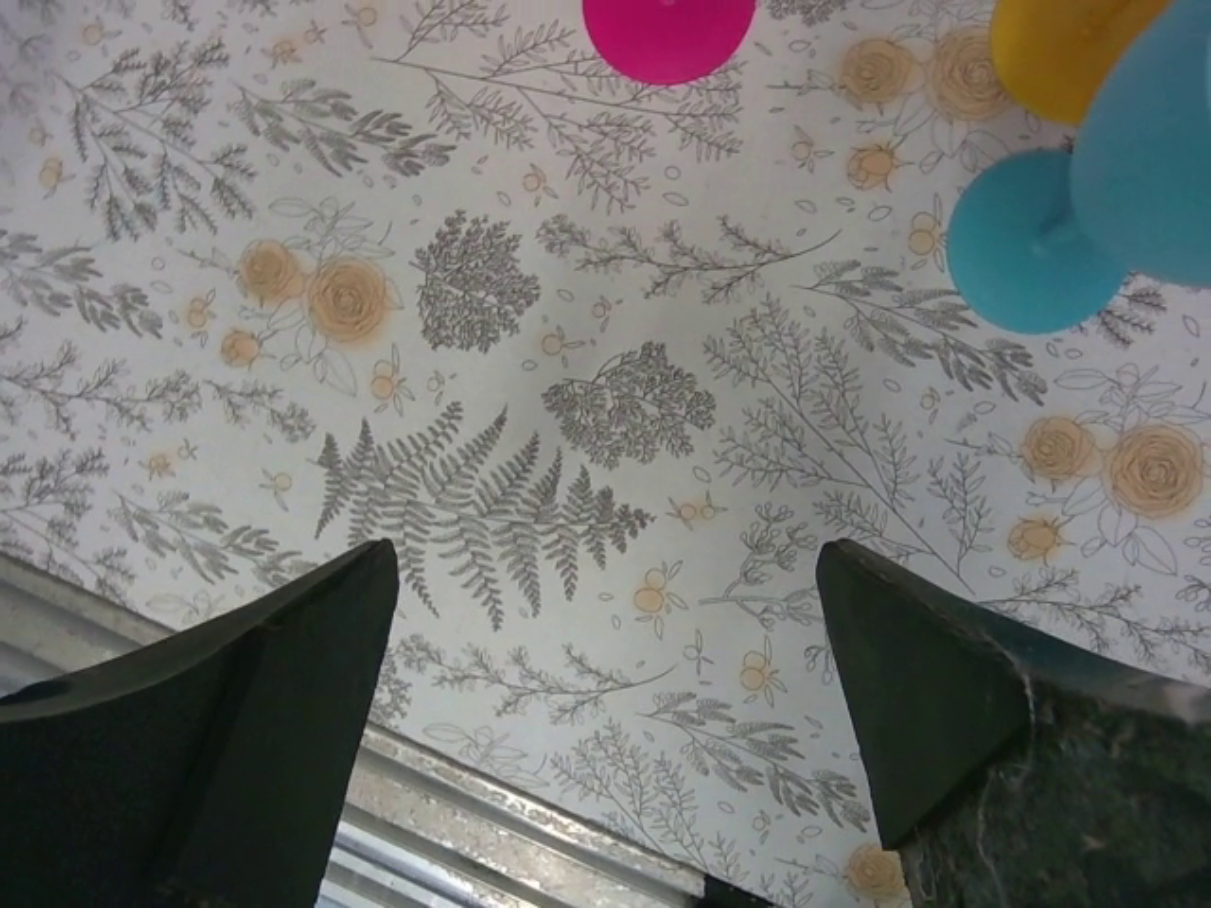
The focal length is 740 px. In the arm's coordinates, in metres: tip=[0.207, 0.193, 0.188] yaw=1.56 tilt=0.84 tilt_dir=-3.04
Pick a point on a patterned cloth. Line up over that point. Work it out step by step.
Patterned cloth: at (360, 269)
Where the gripper would land: (662, 489)
Error right in the picture ~ -0.138 m
Error up in the picture ~ 0.100 m
Picture right, in the arm's axes = (cos(yaw), sin(yaw)) = (cos(1.56), sin(1.56)) = (0.011, 1.000)
Picture up, in the arm's axes = (-sin(yaw), cos(yaw)) = (-1.000, 0.011)
Move = error right * picture right + error up * picture up = -0.138 * (0.011, 1.000) + 0.100 * (-1.000, 0.011) = (-0.102, -0.137) m
Goal = tip + move = (0.207, 0.193) + (-0.102, -0.137) = (0.105, 0.056) m
Length of the move = sqrt((-0.102)**2 + (-0.137)**2) = 0.171 m
Lined up already (within 0.02 m)? 0.171 >= 0.02, so no
